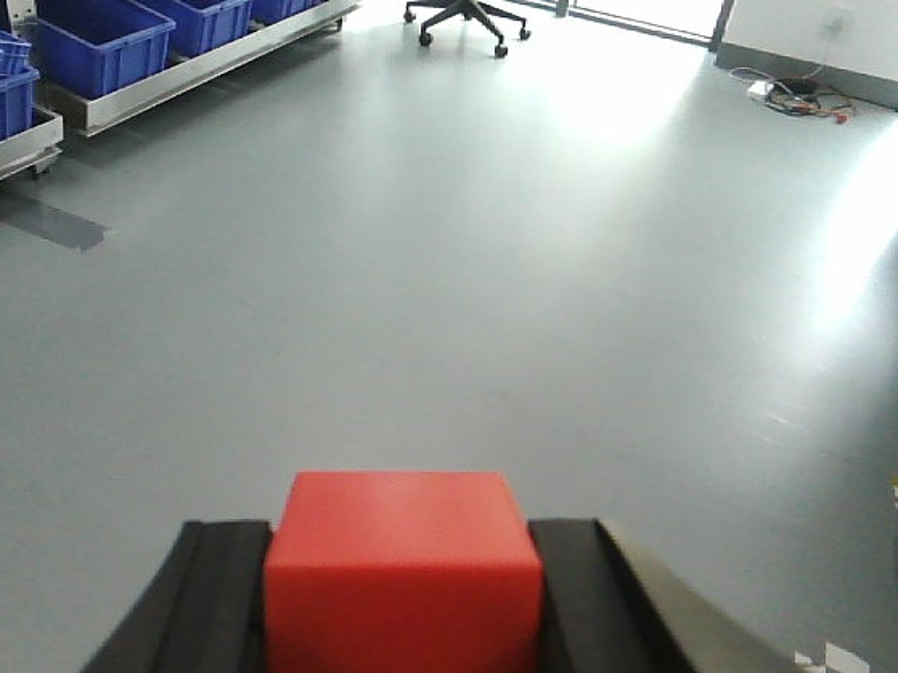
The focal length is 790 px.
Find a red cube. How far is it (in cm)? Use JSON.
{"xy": [404, 574], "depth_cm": 10.2}
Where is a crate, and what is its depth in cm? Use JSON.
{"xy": [82, 55], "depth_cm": 214.1}
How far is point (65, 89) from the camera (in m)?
2.212
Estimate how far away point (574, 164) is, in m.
2.795
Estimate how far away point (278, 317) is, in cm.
187.2
